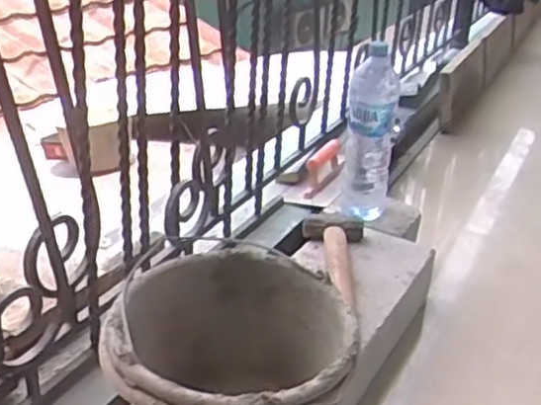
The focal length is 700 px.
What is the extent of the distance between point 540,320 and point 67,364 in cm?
77.0

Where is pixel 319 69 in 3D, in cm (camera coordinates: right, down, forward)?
(9.9, -26.6, 139.5)

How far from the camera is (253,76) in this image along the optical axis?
113.9 cm

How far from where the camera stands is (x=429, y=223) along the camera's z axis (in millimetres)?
2846

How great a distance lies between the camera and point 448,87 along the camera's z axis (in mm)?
1876

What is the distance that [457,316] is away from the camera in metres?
1.15

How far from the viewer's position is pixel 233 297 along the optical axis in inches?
31.78

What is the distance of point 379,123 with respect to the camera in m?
1.15

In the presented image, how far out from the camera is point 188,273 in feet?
2.62

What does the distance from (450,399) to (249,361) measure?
33.5cm

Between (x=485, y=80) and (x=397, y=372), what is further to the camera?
(x=485, y=80)

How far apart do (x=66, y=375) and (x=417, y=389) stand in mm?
483

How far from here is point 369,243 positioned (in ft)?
3.88

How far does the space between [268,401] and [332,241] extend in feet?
1.86

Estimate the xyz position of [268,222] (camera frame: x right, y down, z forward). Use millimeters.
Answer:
(-3, 37, 1264)

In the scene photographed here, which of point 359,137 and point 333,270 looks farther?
point 359,137

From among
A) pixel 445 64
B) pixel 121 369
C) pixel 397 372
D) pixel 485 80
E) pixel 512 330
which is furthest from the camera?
pixel 485 80

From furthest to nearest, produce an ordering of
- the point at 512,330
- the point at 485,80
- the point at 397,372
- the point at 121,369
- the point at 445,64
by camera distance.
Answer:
1. the point at 485,80
2. the point at 445,64
3. the point at 512,330
4. the point at 397,372
5. the point at 121,369

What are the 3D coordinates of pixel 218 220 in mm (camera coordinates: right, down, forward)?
(-85, 30, 1138)

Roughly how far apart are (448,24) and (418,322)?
1.36 m

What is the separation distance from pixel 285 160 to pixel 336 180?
0.361 ft

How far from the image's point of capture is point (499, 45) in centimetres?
236.9

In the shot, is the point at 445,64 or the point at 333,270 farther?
the point at 445,64
